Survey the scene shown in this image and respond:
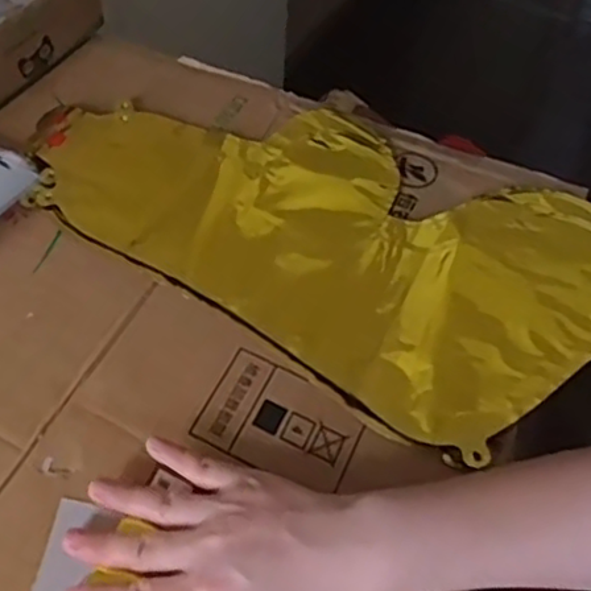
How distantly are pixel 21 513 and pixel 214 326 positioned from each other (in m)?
0.158

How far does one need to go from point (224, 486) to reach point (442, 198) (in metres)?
0.285

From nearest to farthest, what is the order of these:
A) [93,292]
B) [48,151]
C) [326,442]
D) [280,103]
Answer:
[326,442] → [93,292] → [48,151] → [280,103]

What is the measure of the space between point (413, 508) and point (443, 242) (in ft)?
0.732

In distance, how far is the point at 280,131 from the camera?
0.639m

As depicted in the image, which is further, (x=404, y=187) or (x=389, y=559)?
(x=404, y=187)

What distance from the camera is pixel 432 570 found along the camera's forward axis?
1.363 feet

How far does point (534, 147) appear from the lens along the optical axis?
6.937 feet

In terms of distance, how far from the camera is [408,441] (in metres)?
0.493

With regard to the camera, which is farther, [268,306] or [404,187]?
[404,187]

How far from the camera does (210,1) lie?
4.304 feet

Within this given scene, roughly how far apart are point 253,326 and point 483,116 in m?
1.754

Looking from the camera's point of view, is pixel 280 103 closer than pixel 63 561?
No

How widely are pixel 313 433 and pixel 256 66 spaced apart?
108.7 cm

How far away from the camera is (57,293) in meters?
0.536

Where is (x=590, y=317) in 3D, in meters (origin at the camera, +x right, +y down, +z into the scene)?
(0.198, 0.012, 0.556)

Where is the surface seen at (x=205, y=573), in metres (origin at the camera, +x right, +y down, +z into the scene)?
(-0.045, 0.132, 0.414)

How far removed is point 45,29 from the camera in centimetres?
65.2

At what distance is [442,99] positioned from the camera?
2.079 meters

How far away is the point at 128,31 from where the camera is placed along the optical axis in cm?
128.6

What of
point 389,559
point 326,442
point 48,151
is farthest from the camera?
point 48,151

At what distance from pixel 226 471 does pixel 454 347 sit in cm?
16.9

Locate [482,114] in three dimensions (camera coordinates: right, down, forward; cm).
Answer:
(50.8, -49.5, 212.2)
